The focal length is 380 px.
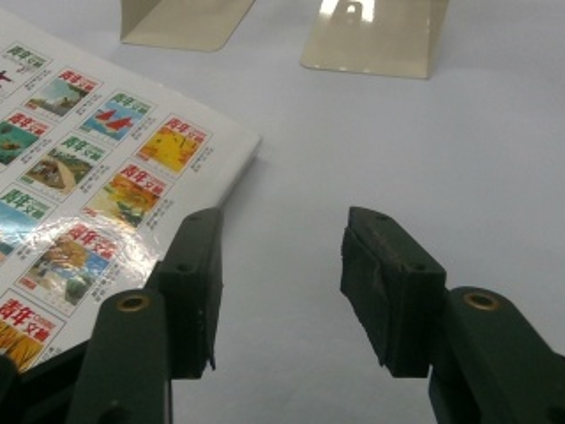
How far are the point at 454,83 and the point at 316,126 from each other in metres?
0.097

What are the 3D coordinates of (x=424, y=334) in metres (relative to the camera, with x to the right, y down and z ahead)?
(0.027, 0.023, 0.075)

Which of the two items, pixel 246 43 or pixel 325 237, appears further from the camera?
pixel 246 43

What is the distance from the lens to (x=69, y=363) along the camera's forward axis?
0.199 ft

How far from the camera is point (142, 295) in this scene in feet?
0.225

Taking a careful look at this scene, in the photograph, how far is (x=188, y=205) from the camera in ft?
0.599

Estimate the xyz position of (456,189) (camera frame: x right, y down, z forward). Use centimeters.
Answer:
(8.7, -1.1, 20.0)

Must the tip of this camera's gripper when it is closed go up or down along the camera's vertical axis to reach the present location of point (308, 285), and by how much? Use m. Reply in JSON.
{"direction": "down", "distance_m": 0.023}

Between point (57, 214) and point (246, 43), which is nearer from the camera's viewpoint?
point (57, 214)

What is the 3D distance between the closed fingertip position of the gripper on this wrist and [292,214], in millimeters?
79

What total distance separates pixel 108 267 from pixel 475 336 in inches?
5.69

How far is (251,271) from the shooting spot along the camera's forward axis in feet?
0.566

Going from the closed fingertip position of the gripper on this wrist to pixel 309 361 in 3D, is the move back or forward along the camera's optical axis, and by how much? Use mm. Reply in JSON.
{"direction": "forward", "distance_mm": 36}

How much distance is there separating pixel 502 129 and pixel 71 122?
234mm

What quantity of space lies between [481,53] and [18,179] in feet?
0.962

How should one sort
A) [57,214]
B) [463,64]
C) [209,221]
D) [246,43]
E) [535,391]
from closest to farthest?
[535,391] → [209,221] → [57,214] → [463,64] → [246,43]

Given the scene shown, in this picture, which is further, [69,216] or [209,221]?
[69,216]

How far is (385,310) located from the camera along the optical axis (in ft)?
0.258

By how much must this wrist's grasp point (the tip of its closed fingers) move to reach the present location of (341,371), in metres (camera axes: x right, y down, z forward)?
(0.023, 0.052, 0.034)

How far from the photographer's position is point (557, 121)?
0.230m

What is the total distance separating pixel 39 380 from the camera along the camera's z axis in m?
0.057

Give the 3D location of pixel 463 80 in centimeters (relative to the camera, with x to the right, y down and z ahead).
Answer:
(11.5, -8.4, 25.5)

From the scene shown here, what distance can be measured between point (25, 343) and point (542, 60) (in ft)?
1.096

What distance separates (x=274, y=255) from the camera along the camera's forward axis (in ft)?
0.583

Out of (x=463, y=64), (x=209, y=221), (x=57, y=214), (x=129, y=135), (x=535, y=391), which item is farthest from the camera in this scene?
(x=463, y=64)

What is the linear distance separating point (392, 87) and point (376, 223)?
0.187 meters

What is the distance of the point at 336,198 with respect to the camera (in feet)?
0.648
